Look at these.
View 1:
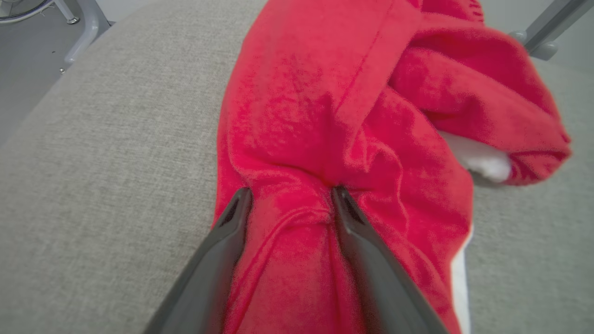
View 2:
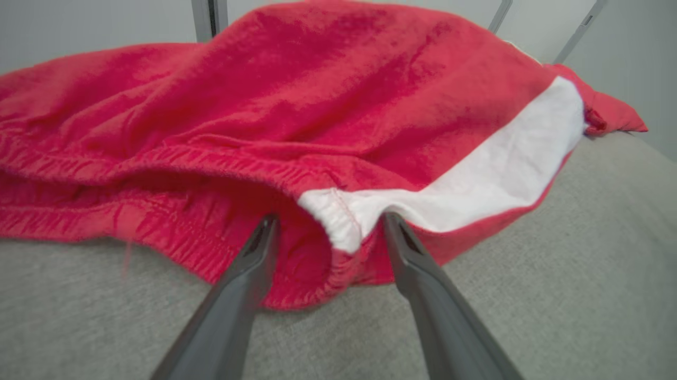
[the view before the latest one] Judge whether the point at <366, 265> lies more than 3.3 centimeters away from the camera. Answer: Yes.
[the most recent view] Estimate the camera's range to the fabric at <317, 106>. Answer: 12.6 centimeters.
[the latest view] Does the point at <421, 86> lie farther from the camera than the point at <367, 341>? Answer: Yes.
